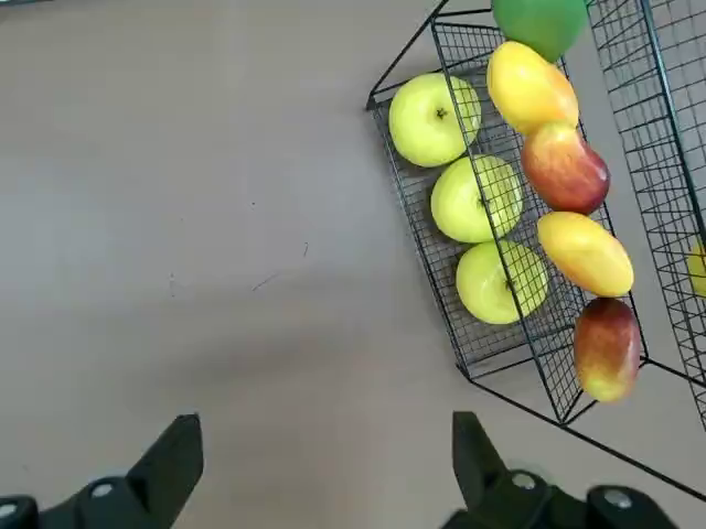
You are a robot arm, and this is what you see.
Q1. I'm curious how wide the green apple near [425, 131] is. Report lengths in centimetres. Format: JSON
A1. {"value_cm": 10.7}

